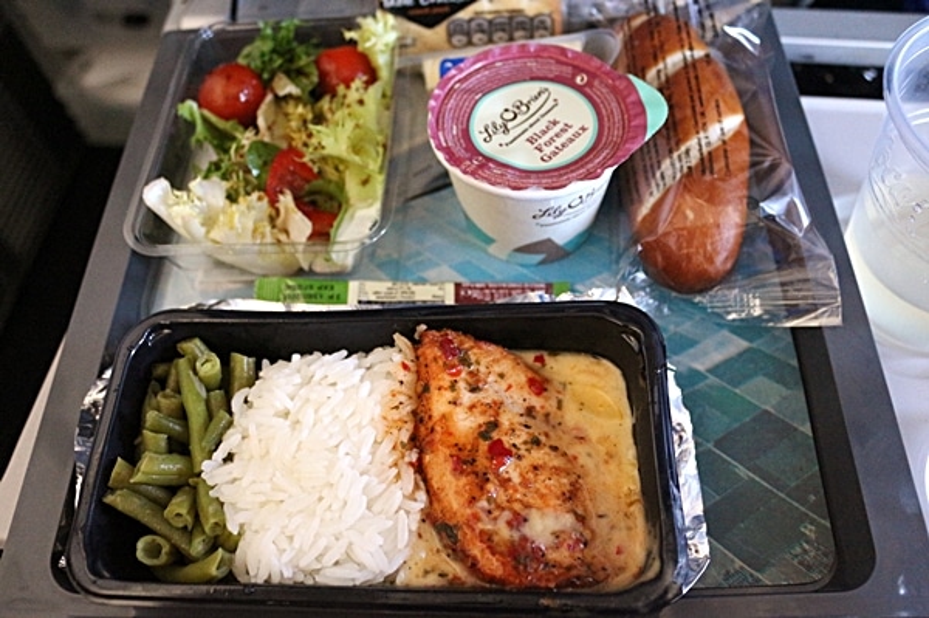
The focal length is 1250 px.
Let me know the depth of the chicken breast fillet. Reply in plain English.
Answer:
I'd say 40.1 cm.
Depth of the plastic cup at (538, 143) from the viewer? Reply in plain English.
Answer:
Roughly 45.6 cm.
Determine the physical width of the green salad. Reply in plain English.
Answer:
Close to 8.4 cm.
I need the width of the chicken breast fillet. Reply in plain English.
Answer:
Around 5.2 cm across.
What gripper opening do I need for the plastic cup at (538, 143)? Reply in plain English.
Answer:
roughly 7.7 cm
